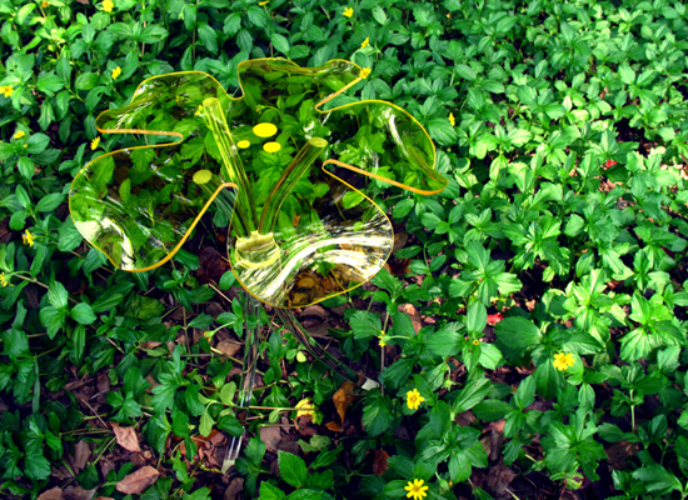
- How far should the jaws open to grab the dry brown leaf located at (344, 398)?
- 3.0cm
- How far is the dry brown leaf located at (344, 398) from me, looking through this camera?
- 81.5cm
